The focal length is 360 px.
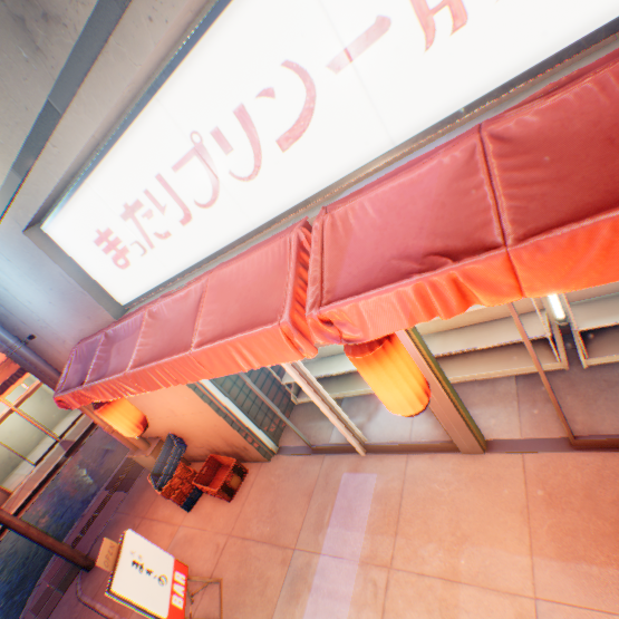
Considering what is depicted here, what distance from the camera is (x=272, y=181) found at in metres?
3.19

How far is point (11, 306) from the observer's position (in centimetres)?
620

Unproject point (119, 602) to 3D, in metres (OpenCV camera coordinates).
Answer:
(-3.35, 5.19, 6.29)

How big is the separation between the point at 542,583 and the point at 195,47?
5507 millimetres

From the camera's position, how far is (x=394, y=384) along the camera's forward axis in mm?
2947

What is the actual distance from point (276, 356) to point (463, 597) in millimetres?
3212

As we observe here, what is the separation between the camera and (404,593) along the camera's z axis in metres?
3.94

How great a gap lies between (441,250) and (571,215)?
0.64 metres

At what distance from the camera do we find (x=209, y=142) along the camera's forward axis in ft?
10.3

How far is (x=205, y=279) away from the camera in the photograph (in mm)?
3683

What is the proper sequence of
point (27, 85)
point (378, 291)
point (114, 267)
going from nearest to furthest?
point (378, 291) < point (27, 85) < point (114, 267)

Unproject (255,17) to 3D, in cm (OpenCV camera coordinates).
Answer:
(-37, -200, 243)

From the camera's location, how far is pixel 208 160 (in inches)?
129

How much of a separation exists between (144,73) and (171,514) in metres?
7.74

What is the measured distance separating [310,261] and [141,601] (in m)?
4.73

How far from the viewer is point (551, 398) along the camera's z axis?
3722mm

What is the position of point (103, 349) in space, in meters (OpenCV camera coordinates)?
(-2.93, 0.57, 5.02)

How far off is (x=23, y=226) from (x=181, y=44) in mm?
3370

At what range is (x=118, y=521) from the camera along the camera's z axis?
8243mm

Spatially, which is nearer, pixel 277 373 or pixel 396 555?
pixel 396 555

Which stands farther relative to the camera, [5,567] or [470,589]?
[5,567]

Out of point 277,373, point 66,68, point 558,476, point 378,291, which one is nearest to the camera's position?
point 378,291
